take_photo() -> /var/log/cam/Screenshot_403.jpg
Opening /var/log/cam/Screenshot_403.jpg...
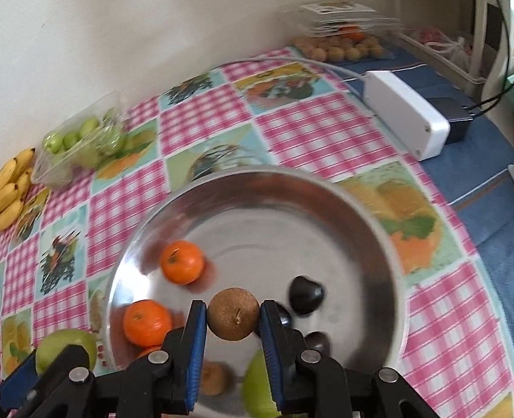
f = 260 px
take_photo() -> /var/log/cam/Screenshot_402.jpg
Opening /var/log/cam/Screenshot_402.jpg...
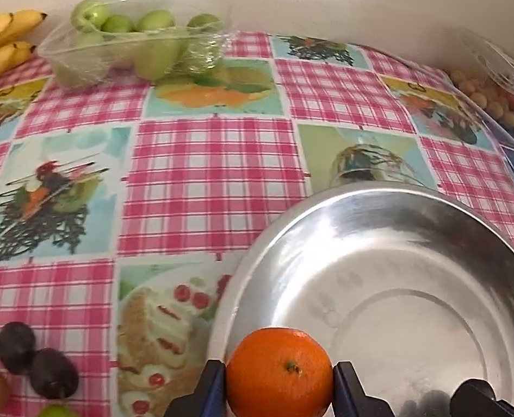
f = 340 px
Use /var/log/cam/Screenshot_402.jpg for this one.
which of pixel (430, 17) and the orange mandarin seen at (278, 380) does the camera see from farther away Pixel (430, 17)
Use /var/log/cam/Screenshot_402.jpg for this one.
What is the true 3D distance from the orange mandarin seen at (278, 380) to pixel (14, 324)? 14.2cm
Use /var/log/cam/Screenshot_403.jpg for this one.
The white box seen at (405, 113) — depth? 22.6cm
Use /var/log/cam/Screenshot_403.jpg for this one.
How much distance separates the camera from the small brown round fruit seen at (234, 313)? 11.0cm
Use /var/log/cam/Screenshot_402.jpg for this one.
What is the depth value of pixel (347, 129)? 28.0cm
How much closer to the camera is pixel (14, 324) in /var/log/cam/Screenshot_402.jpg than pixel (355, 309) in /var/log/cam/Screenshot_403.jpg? 3.7cm
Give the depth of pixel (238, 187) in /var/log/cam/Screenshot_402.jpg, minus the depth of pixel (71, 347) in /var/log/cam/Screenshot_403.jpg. 12.5cm
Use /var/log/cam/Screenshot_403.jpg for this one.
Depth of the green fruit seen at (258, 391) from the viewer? 13.1cm
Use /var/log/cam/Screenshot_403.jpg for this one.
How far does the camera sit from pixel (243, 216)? 23.6cm
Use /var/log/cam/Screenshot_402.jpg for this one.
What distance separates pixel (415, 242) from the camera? 20.8cm
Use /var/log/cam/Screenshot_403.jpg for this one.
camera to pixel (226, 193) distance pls 23.6cm
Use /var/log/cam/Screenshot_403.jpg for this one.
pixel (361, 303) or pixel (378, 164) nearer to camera Pixel (361, 303)
